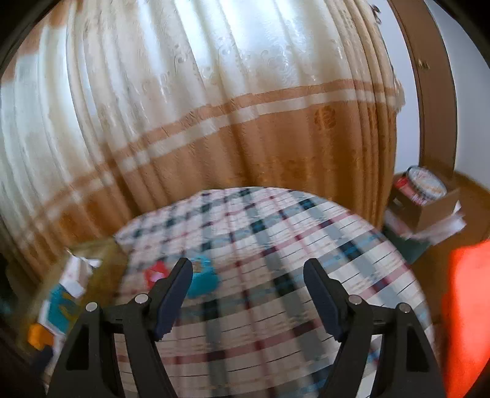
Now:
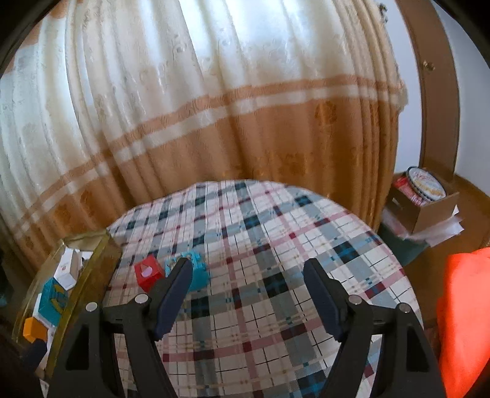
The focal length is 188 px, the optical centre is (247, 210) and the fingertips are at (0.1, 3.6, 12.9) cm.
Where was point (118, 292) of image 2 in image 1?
[126, 299]
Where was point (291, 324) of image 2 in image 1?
[301, 321]
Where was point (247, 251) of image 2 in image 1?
[255, 254]
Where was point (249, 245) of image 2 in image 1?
[256, 249]
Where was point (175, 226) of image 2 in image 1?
[182, 233]
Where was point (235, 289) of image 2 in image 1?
[245, 290]
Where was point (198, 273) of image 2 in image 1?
[206, 276]
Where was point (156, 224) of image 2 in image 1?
[162, 231]
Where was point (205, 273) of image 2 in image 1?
[214, 277]
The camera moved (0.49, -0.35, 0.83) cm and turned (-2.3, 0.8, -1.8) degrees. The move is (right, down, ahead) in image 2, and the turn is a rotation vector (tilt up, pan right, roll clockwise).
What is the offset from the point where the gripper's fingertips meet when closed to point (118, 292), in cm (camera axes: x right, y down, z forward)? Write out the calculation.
Match in image 1: (126, 299)
Lens distortion: too large to triangulate
Depth by eye: about 20.6 cm
Right of the camera: about -18.6 cm
Down from the camera: about 11.8 cm
From the fingertips = (right, down, depth) - fingertips = (-18.6, 11.8, 20.6) - (0.1, 3.6, 12.9) = (-18.7, 8.2, 7.7) cm
Would the fingertips close on that exact spot? no
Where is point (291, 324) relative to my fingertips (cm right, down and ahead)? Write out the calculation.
Match in image 1: (301, 321)
Lens distortion: too large to triangulate
Depth by eye: about 13.6 cm
Right of the camera: about 3.8 cm
Down from the camera: about 9.7 cm
From the fingertips = (right, down, depth) - fingertips = (3.8, 9.7, 13.6) - (0.1, 3.6, 12.9) = (3.7, 6.1, 0.7) cm
Would the fingertips close on that exact spot? no
